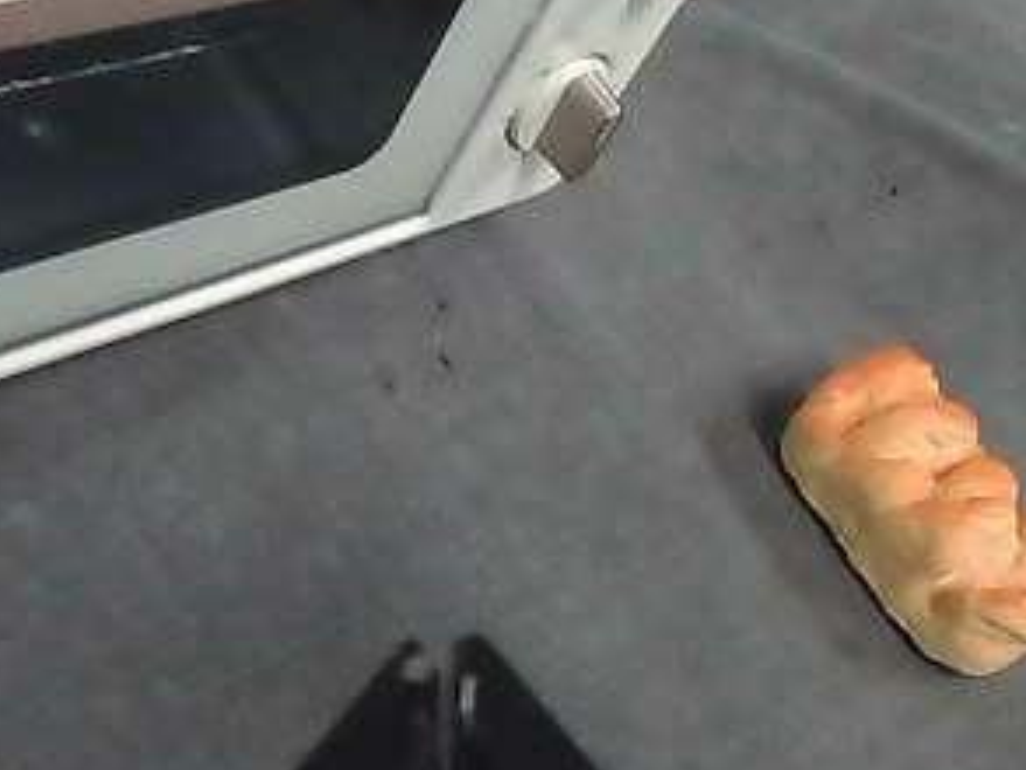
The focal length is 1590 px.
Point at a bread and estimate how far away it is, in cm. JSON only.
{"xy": [933, 509], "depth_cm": 48.8}
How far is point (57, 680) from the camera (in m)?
0.39
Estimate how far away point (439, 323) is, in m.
0.51
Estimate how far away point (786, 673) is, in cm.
47.6
